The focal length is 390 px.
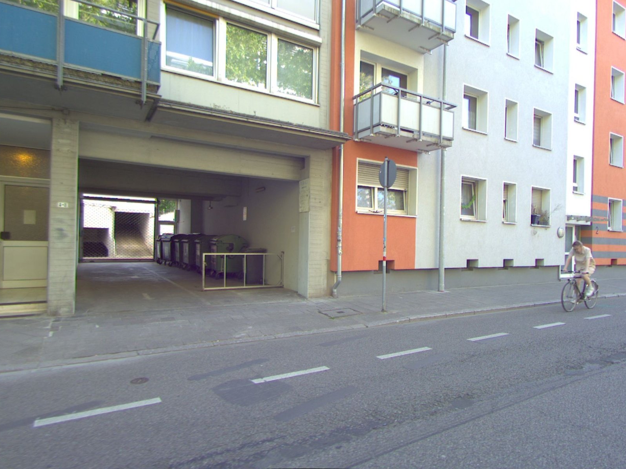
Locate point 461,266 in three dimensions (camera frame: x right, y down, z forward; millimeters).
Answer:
(4839, 1002, 12576)

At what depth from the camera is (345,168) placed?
32.0 ft

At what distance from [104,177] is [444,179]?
10.3 metres

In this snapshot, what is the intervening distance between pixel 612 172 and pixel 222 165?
1758 centimetres

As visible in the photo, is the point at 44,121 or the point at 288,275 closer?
the point at 44,121

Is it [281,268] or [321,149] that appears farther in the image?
[281,268]

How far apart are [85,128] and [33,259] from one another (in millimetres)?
3343

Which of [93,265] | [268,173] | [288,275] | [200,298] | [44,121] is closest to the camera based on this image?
[44,121]

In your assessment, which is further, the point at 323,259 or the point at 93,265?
the point at 93,265

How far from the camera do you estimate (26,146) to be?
8568mm

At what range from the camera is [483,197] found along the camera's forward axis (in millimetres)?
12618

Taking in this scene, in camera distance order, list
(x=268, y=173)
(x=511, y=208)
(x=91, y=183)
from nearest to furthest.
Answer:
(x=268, y=173)
(x=91, y=183)
(x=511, y=208)

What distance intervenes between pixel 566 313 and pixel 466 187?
220 inches

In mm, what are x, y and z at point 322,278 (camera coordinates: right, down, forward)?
(239, 1039, 9573)

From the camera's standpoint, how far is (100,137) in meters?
7.56

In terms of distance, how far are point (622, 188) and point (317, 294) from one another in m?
16.7

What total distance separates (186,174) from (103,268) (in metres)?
5.11

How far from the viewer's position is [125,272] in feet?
43.0

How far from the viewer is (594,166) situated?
16388mm

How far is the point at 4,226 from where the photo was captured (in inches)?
328

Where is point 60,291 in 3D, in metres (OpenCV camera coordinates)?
(-4.46, 0.97, 6.77)

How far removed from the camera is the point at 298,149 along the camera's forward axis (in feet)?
30.4

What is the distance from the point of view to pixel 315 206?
9463 mm
